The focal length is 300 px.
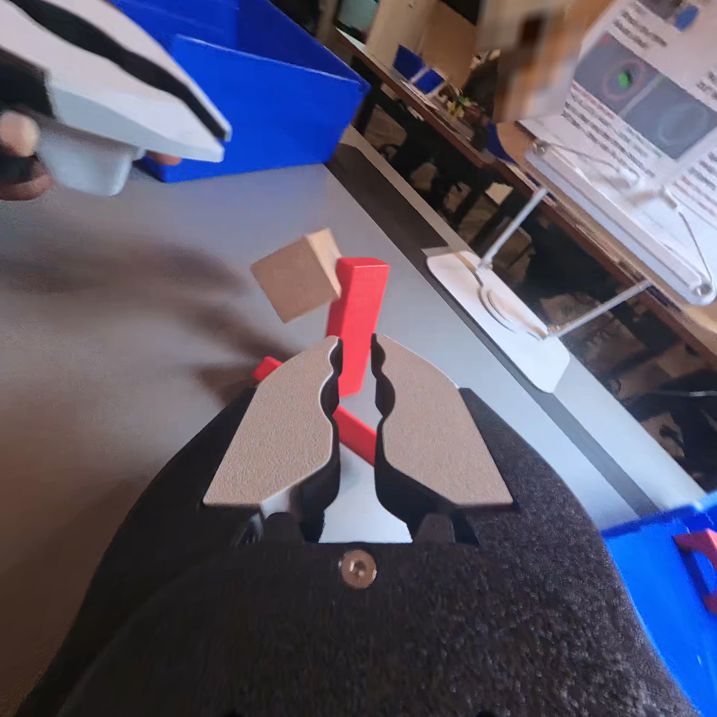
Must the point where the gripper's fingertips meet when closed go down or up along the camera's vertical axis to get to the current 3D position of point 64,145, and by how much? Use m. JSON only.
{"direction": "up", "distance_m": 0.081}

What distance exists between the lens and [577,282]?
1.58 metres

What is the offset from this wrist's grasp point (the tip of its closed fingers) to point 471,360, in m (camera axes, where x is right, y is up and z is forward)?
(0.121, -0.010, 0.178)

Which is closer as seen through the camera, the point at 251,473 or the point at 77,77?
the point at 251,473

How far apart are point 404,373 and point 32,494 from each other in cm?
15.2

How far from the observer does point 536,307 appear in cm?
213.9

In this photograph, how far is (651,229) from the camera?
273mm

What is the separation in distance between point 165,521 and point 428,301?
12.94 inches

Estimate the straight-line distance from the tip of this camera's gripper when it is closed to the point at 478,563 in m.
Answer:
0.10

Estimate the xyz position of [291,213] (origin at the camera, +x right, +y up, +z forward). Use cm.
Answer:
(-7.1, 15.5, 32.0)

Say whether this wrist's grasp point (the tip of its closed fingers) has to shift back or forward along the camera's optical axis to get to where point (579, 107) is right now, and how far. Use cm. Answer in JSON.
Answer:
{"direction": "forward", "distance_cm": 13.9}

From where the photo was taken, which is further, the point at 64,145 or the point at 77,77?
the point at 64,145

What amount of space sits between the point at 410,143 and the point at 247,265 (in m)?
2.21

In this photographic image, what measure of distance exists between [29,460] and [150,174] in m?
0.24

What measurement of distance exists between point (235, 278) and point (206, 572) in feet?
0.71

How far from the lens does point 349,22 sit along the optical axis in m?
4.57

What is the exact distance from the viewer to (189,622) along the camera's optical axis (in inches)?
1.72

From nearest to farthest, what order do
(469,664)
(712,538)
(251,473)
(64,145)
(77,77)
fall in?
(469,664) → (251,473) → (77,77) → (64,145) → (712,538)

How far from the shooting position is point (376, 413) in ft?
0.73

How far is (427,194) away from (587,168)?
80.29 inches

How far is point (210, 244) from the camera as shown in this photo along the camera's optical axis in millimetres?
240

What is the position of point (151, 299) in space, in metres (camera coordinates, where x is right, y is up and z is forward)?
(-0.130, 0.037, 0.189)

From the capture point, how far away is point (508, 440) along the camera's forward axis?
0.08m

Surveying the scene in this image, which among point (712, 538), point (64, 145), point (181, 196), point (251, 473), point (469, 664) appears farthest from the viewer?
point (712, 538)

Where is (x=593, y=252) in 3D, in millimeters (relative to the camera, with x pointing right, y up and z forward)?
(960, 433, 1230)

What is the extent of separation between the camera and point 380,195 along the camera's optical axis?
467 mm

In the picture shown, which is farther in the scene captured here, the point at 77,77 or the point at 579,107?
the point at 579,107
